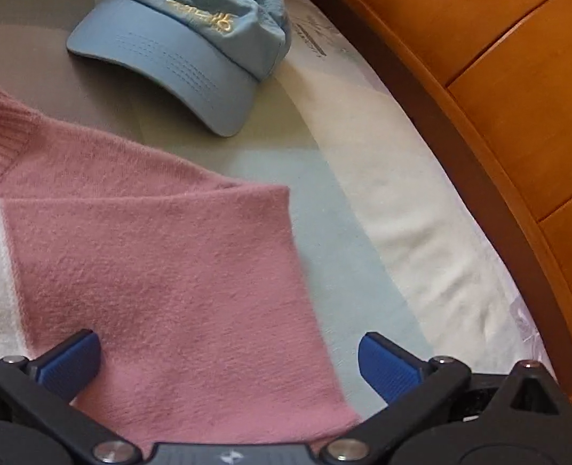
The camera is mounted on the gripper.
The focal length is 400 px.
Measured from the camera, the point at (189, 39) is 25.2 cm away.
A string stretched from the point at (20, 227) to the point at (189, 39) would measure 18.2 cm.
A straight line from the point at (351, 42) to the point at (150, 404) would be 67.7 cm long.
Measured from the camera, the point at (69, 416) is 6.5 cm away.
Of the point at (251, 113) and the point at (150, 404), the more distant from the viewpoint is the point at (251, 113).
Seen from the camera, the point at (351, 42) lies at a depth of 65.1 cm.
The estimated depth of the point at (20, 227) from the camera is 13.9 cm.
